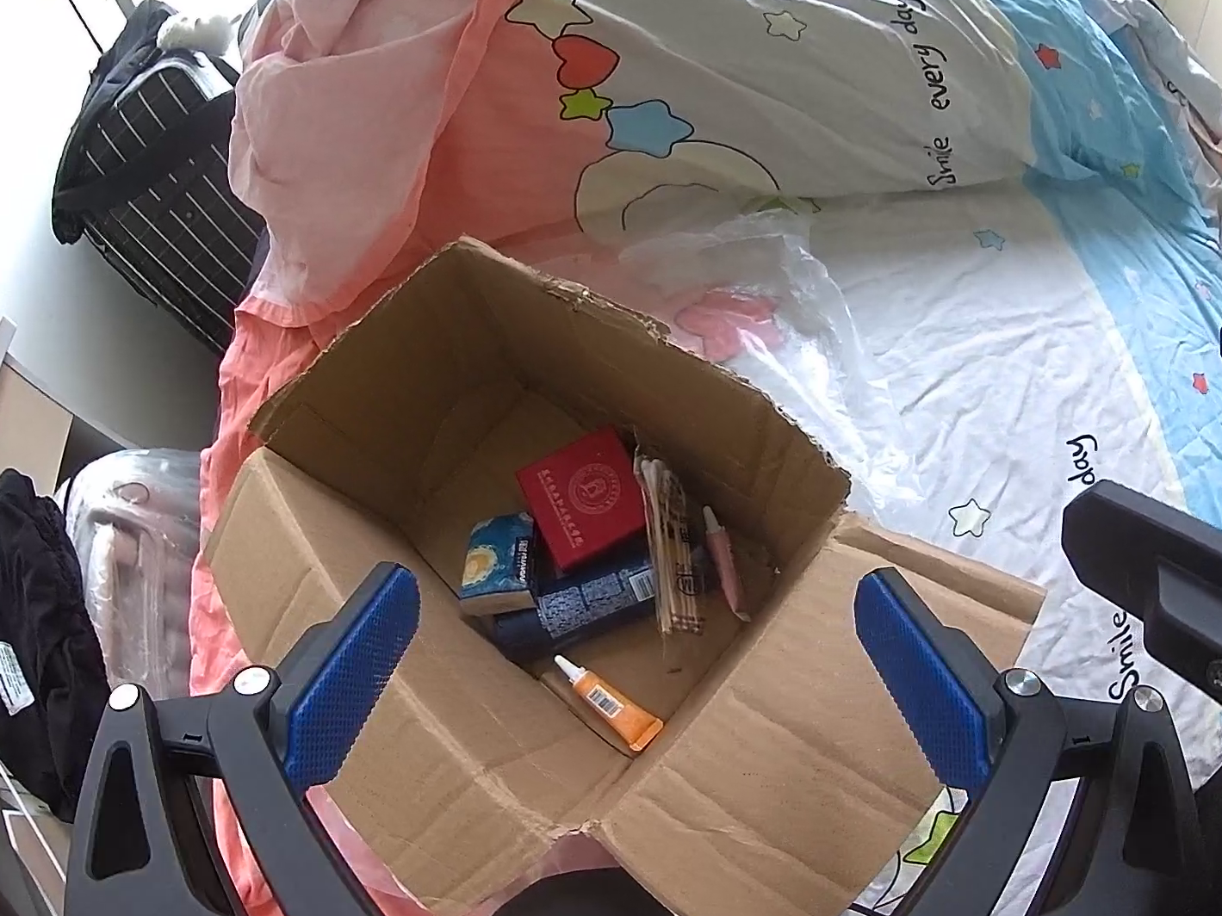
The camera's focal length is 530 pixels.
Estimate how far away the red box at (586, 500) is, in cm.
32.8
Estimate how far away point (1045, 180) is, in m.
0.425
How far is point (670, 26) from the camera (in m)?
0.307
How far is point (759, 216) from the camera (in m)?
0.380
